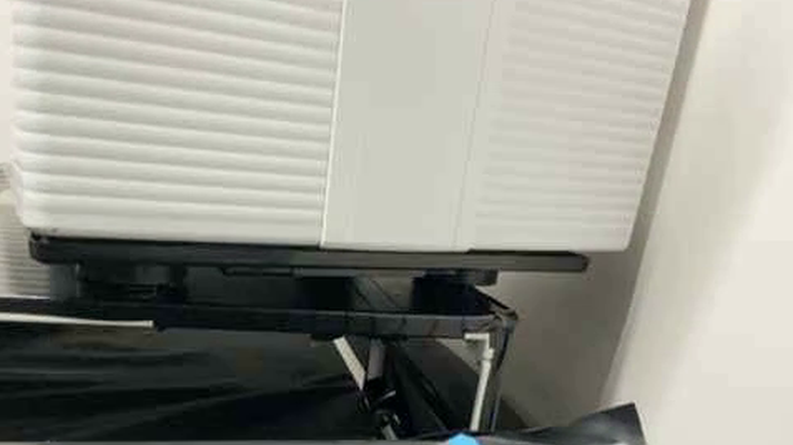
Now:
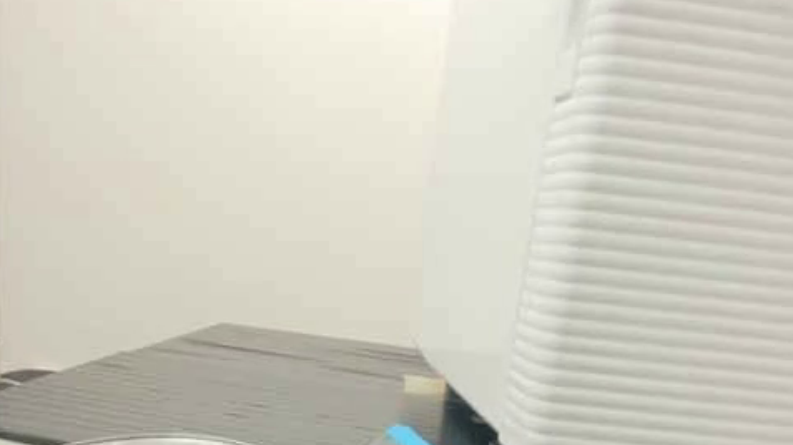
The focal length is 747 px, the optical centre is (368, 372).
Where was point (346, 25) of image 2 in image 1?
out of view
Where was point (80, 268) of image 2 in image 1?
out of view
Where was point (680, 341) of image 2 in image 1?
[182, 82]
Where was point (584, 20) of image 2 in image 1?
out of view
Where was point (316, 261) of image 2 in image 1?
out of view
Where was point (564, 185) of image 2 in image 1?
out of view
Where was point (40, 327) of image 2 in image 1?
out of view
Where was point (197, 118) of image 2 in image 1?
out of view
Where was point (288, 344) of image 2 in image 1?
out of view
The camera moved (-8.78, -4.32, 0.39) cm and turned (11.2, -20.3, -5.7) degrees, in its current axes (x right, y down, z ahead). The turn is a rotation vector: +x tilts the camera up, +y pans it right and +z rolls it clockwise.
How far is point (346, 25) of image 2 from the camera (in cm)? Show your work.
Match in image 1: out of view, so can't triangulate
Depth by eye: about 102.4 cm
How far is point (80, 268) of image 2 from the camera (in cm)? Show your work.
Match in image 1: out of view, so can't triangulate
Depth by eye: about 115.0 cm
